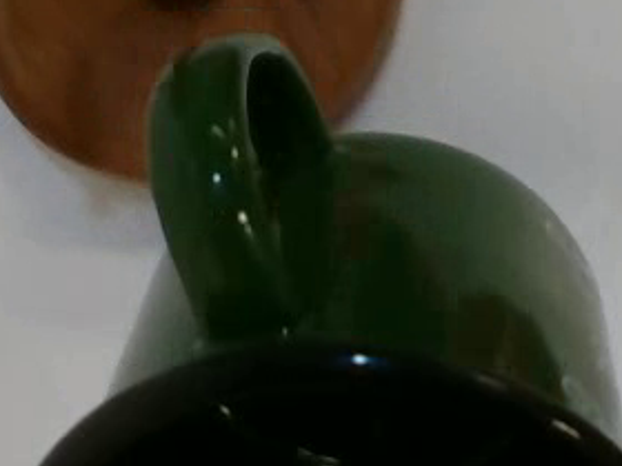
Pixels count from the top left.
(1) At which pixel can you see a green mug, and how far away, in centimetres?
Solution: 409,298, 15 cm
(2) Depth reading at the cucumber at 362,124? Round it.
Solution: not visible
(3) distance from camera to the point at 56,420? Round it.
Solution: 44 cm
